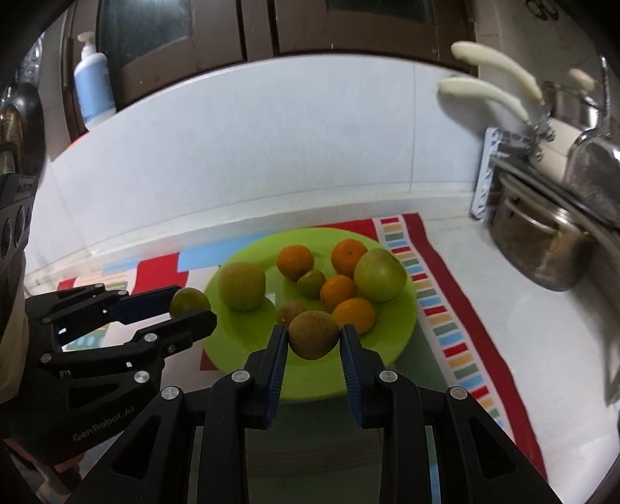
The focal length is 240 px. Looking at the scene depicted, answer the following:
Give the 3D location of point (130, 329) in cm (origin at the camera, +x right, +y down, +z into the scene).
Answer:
(-23.4, 8.0, 23.0)

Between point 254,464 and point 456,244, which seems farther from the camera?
point 456,244

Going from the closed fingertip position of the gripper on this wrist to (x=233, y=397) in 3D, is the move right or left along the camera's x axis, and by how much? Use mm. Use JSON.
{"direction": "left", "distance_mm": 26}

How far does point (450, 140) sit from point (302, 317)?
1.123ft

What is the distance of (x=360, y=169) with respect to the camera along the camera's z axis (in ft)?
1.001

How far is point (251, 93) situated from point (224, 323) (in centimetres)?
26.0

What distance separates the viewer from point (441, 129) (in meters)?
0.270

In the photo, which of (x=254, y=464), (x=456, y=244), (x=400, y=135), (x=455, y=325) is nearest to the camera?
(x=254, y=464)

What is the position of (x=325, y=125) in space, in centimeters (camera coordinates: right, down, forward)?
(1.5, -17.5, 26.1)

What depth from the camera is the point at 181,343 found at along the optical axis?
11.0cm

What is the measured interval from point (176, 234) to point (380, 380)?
1.110ft

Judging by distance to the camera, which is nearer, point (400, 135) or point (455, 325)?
point (455, 325)

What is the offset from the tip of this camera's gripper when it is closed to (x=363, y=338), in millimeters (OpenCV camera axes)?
(42, 25, 67)

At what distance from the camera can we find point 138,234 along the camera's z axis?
311 mm

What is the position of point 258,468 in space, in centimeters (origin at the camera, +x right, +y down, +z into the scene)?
(-4.0, 14.8, 12.5)

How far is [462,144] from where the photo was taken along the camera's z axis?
0.284 m

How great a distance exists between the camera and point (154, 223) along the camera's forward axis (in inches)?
12.09

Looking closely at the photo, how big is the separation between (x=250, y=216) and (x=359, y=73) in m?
0.240

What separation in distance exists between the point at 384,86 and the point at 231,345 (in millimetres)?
341

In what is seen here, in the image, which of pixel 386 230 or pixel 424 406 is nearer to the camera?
pixel 424 406

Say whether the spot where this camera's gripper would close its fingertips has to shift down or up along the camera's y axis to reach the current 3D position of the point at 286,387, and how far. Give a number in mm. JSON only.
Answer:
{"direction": "down", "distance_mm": 54}

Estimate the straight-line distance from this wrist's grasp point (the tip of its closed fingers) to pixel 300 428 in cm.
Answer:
8.8

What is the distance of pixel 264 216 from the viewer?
12.40 inches

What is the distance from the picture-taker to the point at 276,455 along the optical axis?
0.438ft

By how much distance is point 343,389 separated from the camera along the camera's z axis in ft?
0.510

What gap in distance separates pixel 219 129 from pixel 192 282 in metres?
0.200

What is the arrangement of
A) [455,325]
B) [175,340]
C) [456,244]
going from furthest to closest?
[456,244] > [455,325] > [175,340]
